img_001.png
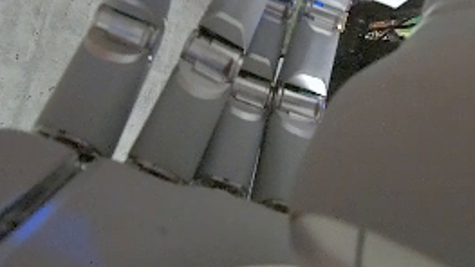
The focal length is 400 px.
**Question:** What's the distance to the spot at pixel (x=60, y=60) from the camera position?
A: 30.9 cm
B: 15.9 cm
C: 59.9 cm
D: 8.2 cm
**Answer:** C

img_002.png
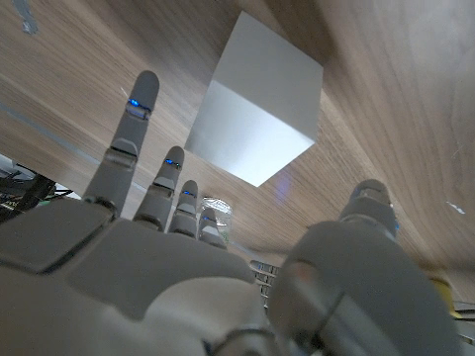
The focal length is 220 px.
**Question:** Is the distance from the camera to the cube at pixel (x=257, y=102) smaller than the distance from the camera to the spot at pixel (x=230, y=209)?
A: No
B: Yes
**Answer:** B

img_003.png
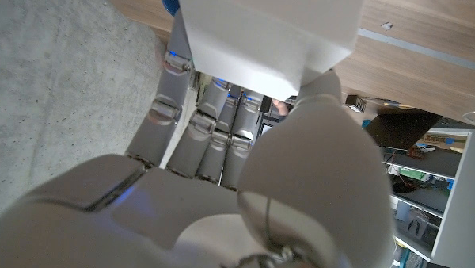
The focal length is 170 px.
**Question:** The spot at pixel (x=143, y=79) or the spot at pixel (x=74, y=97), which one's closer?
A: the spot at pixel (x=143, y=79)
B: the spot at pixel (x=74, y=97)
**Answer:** B

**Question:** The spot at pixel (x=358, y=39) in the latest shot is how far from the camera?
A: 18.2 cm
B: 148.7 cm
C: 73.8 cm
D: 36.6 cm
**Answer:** D

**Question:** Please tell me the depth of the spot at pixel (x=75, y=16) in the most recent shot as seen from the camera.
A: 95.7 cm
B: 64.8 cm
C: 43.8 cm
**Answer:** C

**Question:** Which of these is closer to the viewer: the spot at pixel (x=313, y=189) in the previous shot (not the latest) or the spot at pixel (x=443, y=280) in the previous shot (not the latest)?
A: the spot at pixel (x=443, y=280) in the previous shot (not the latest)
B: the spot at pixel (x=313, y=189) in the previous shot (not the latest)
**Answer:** B

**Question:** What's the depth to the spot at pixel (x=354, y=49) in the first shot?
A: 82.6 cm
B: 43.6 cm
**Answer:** A

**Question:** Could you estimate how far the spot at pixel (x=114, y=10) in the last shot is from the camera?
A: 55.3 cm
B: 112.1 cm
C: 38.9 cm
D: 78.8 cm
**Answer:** A

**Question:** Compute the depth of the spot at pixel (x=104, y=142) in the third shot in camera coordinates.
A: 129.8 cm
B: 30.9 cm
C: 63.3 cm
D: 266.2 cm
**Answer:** C

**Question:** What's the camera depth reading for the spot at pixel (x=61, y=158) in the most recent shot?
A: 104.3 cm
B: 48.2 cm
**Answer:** B

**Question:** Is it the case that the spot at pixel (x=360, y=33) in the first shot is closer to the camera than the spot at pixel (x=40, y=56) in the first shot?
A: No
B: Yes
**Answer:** A

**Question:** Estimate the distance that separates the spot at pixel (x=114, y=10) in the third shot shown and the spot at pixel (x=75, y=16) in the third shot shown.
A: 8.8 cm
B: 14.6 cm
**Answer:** B

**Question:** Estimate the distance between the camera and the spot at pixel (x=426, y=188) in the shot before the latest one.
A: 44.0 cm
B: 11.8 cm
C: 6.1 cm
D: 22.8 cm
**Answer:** D

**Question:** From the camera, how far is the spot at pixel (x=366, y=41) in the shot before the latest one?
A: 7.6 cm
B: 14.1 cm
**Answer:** B

